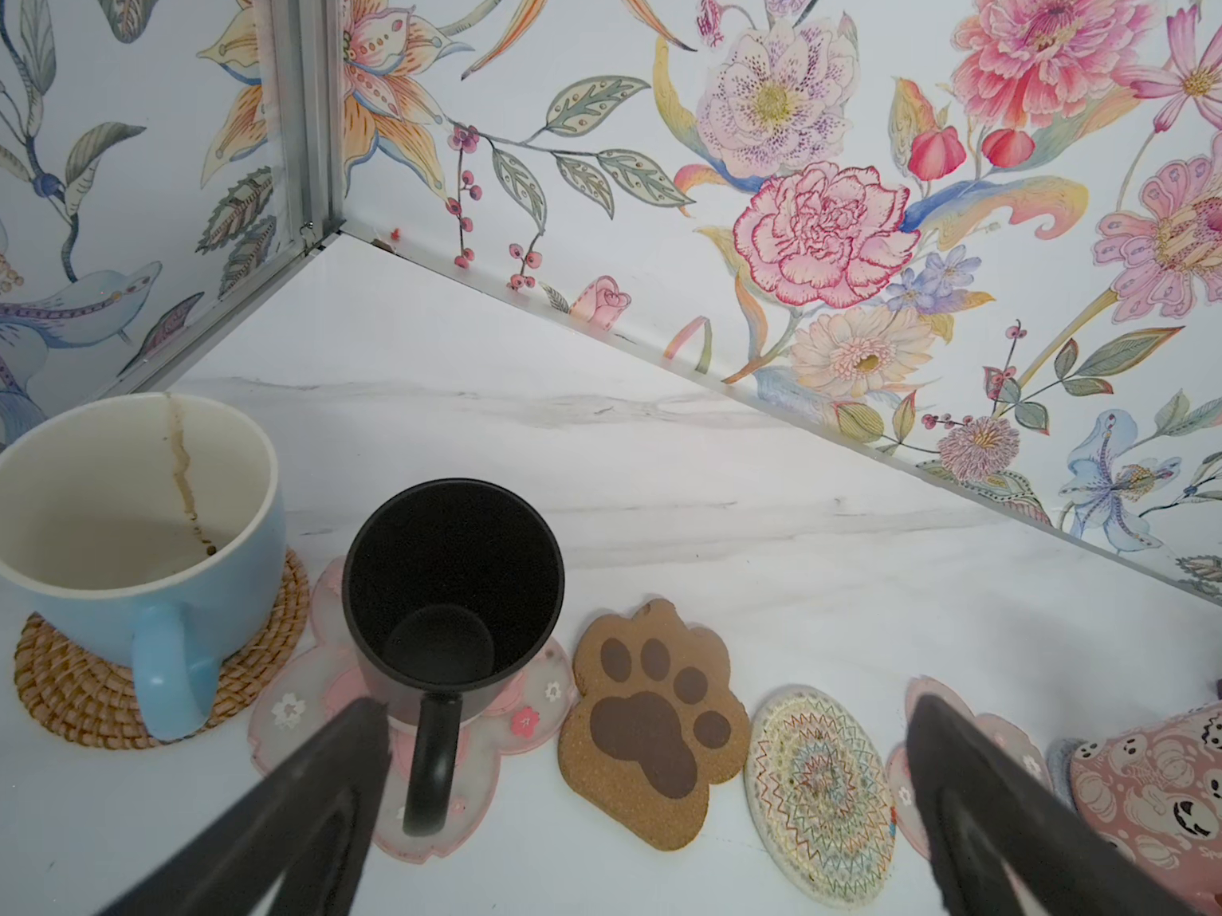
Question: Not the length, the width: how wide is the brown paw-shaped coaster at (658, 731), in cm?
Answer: ~11.2 centimeters

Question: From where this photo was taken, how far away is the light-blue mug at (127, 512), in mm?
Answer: ~238 millimeters

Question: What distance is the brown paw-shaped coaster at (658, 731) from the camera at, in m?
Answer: ~0.312 meters

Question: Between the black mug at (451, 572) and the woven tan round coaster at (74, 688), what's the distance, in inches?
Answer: ~6.2 inches

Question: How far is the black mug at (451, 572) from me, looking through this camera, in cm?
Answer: ~28.6 centimeters

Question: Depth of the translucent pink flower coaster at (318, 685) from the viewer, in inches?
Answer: ~10.6 inches

